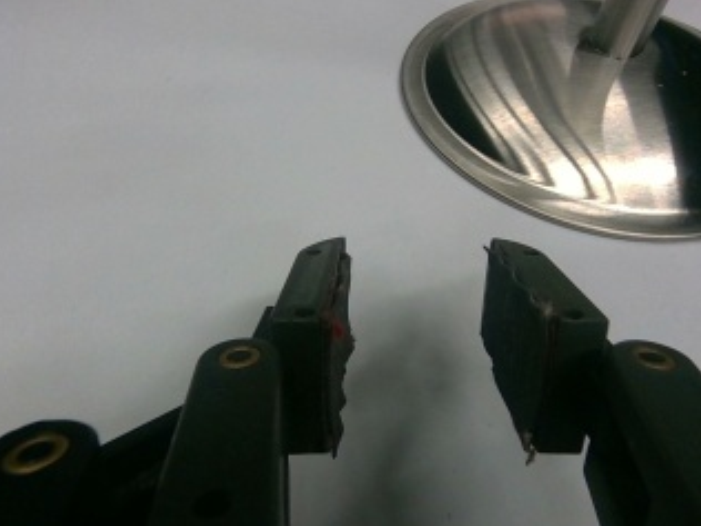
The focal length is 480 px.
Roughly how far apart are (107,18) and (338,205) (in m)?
0.149

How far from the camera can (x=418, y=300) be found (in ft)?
0.420

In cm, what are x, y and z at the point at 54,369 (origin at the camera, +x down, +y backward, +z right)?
(2.6, -11.8, -7.1)

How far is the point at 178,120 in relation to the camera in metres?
0.172

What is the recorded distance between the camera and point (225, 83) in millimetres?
185

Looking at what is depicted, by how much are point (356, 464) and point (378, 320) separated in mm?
36

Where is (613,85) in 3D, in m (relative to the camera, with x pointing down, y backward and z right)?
(-0.063, -0.166, 0.094)

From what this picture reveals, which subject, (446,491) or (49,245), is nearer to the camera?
(446,491)

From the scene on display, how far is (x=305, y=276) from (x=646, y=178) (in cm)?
12.3

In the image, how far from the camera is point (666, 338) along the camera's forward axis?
4.77 inches

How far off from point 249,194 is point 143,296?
0.044m

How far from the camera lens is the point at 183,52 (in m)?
0.197

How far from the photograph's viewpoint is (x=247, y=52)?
19.8cm

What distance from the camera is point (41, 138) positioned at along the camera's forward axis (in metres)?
0.167

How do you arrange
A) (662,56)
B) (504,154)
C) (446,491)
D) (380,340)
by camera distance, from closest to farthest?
(446,491), (380,340), (504,154), (662,56)

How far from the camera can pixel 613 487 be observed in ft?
0.192

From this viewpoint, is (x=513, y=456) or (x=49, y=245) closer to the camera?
(x=513, y=456)

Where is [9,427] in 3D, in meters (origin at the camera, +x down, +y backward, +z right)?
(0.037, -0.110, -0.076)

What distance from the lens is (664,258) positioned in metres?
0.136

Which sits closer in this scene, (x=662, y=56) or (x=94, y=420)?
(x=94, y=420)

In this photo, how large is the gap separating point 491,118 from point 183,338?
120 millimetres

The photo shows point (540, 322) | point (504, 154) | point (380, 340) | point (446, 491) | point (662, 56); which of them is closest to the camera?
point (540, 322)

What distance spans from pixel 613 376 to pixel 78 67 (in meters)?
0.211
